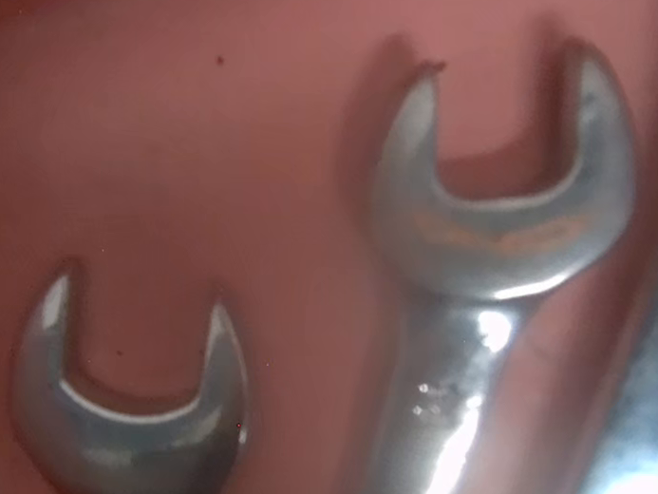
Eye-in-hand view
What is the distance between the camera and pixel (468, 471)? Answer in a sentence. The camera is 0.090 m from pixel (468, 471).
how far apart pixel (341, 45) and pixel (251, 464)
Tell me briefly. Estimated: 0.056 m.
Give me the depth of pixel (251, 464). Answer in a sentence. The camera is 0.092 m from pixel (251, 464).
